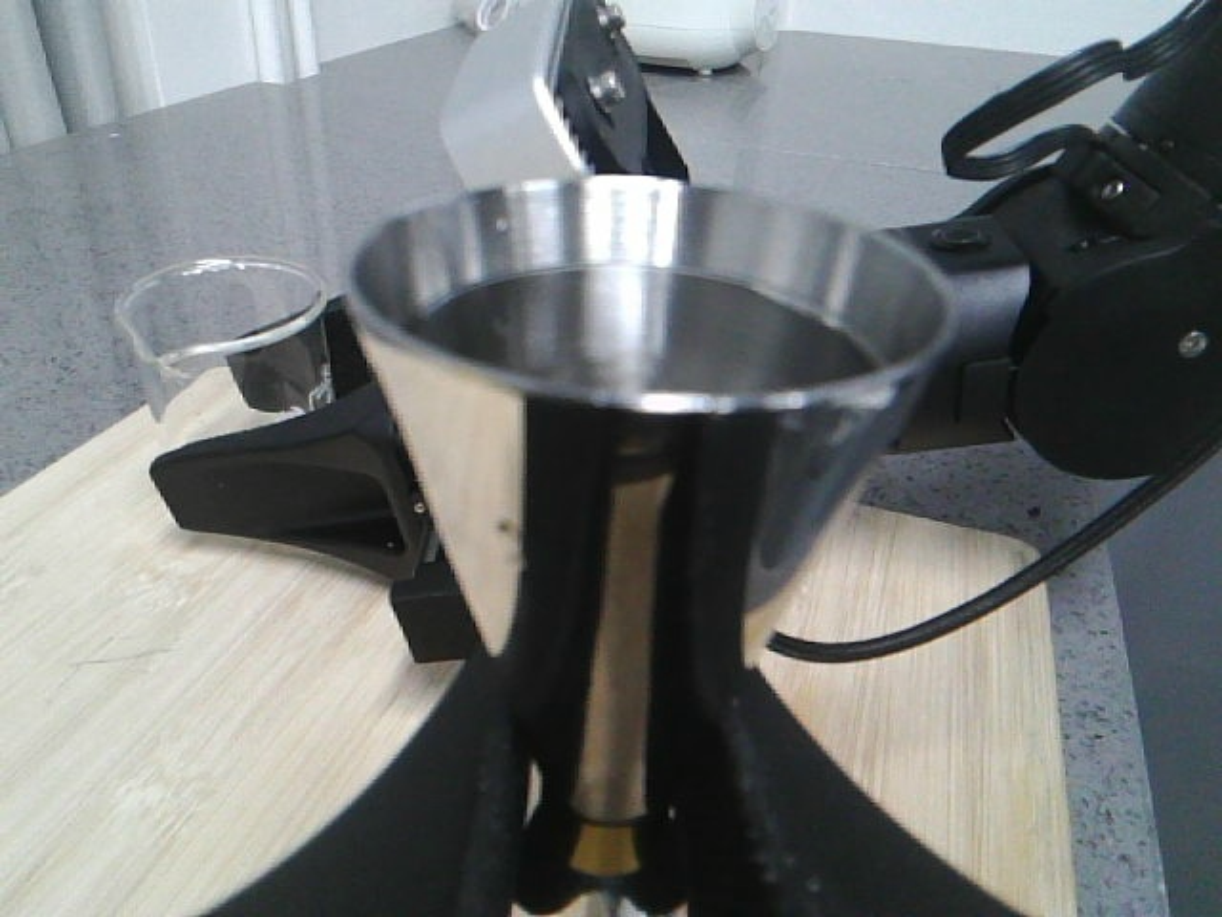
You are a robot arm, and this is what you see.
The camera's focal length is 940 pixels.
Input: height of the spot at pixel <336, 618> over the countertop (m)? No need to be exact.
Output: 0.02 m
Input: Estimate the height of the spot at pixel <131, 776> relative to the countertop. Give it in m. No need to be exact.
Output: 0.02 m
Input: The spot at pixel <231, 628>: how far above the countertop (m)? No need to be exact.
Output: 0.02 m
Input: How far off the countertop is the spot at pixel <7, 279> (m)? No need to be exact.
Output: 0.00 m
